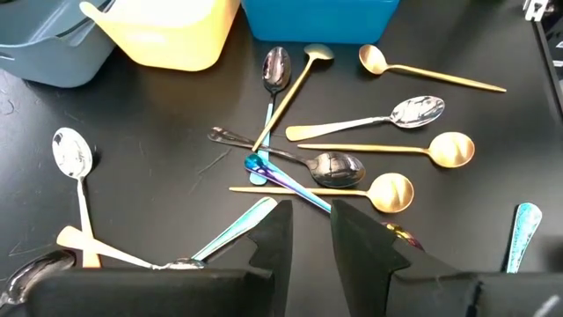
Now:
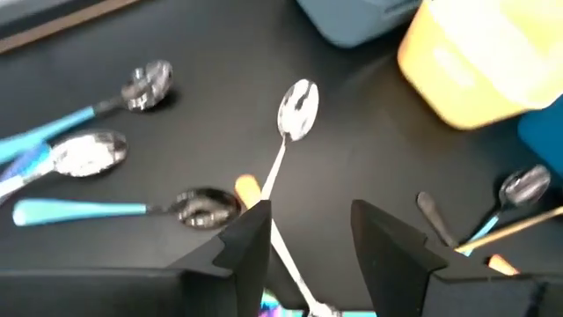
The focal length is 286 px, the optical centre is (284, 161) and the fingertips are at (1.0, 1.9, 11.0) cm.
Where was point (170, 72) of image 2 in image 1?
out of view
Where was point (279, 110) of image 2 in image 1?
[57, 164]
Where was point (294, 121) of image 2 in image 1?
[71, 162]
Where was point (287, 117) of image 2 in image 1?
[63, 163]
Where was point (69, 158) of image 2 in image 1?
out of view
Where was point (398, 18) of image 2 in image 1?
[96, 36]
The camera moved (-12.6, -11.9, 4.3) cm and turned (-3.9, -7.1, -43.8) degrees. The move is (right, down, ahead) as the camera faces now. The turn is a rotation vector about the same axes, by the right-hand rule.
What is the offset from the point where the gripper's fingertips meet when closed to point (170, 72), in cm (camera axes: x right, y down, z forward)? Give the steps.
In image 1: out of view, so can't triangulate
Depth by eye ≈ 25.3 cm
Right of the camera = (x − centre x) × depth ÷ focal length = (170 − 284) × 25.3 ÷ 286 = -10.1 cm
Down from the camera = (y − centre y) × depth ÷ focal length = (72 − 161) × 25.3 ÷ 286 = -7.9 cm
Offset = (right, down, depth) − fingertips = (-10.1, -7.9, 25.3) − (1.0, 1.9, 11.0) = (-11.1, -9.8, 14.3) cm
Between the fingers? no
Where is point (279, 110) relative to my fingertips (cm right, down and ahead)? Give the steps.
In image 1: (57, 164)
Lens distortion: small
Without the rotation = (57, 164) rotated by (3.9, 7.1, 43.8) degrees = (166, 10)
Parallax in x = 166 − 279 = -113 px
Pixels from centre = 166 − 284 = -118 px
Depth = (focal length × move right − pixels from centre × move ahead) ÷ parallax = (286 × (-12.6) − (-118) × 4.3) ÷ (-113) = (-3603.6 − (-507.4)) ÷ (-113) = -3096.2 ÷ (-113) = 27.4 cm
Right of the camera = (x − centre x) × depth ÷ focal length = (279 − 284) × 27.4 ÷ 286 = -0.5 cm
Down from the camera = (y − centre y) × depth ÷ focal length = (110 − 161) × 27.4 ÷ 286 = -4.9 cm
Offset = (right, down, depth) − fingertips = (-0.5, -4.9, 27.4) − (1.0, 1.9, 11.0) = (-1.5, -6.8, 16.4) cm
Between the fingers? no
